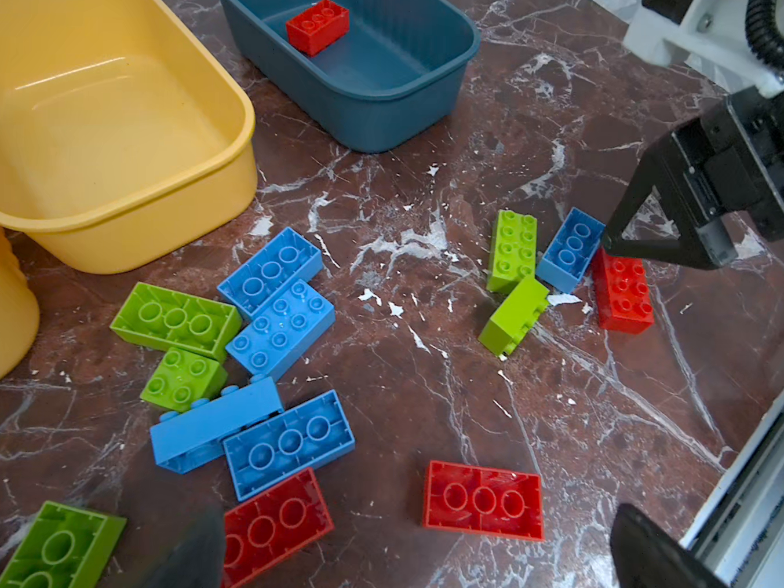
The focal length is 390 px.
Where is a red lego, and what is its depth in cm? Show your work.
Pixel: (478, 501)
Edges: (425, 493), (541, 507)
Size in pixels = sqrt((541 - 425)^2 + (507 - 493)^2) = 117 px
True size ≈ 6.5 cm
Distance from the camera = focal length * true size / size in pixels = 390 * 6.5 / 117 = 21.7 cm
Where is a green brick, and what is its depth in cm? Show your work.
Pixel: (165, 320)
Edges: (121, 308), (232, 337)
Size in pixels = sqrt((232 - 121)^2 + (337 - 308)^2) = 115 px
True size ≈ 7.1 cm
Distance from the camera = focal length * true size / size in pixels = 390 * 7.1 / 115 = 24.1 cm
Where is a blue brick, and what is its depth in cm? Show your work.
Pixel: (304, 438)
Edges: (274, 417), (298, 470)
Size in pixels = sqrt((298 - 274)^2 + (470 - 417)^2) = 58 px
True size ≈ 3.1 cm
Distance from the camera = focal length * true size / size in pixels = 390 * 3.1 / 58 = 20.8 cm
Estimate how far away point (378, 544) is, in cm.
21.9
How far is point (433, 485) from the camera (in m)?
0.22
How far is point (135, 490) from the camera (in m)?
0.22
